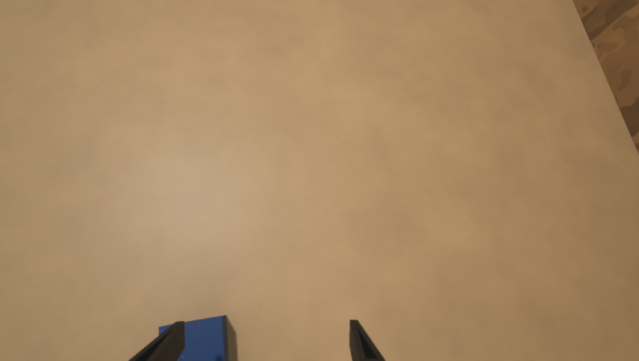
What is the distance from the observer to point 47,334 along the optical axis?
213 mm

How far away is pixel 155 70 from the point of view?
297 millimetres

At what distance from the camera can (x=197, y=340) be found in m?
0.196

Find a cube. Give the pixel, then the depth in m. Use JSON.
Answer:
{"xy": [204, 339], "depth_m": 0.197}

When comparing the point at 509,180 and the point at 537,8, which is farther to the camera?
the point at 537,8

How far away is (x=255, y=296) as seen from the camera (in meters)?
0.245

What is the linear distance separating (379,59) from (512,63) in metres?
0.172

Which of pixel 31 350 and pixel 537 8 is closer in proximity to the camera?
pixel 31 350

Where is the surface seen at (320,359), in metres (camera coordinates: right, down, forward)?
(0.001, 0.131, 0.238)

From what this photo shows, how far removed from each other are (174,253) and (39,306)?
3.46 inches

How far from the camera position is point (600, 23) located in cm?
42.4

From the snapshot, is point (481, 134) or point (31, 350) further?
point (481, 134)

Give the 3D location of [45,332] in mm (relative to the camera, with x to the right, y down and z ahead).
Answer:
(-180, 100, 213)

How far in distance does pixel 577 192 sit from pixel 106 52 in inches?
18.98

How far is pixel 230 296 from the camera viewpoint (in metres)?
0.242

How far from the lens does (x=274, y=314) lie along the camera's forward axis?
0.798 ft

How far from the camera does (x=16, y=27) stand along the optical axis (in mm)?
286

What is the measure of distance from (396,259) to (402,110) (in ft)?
0.499
